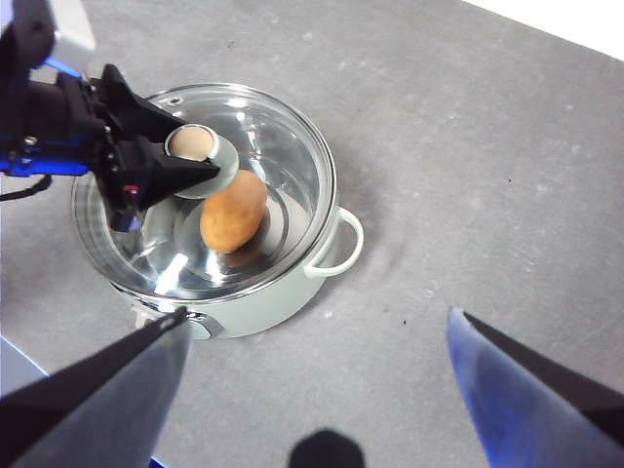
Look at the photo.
Input: Which is nearer the gripper, the potato @ x=234, y=210 or the lid @ x=263, y=147?
Output: The potato.
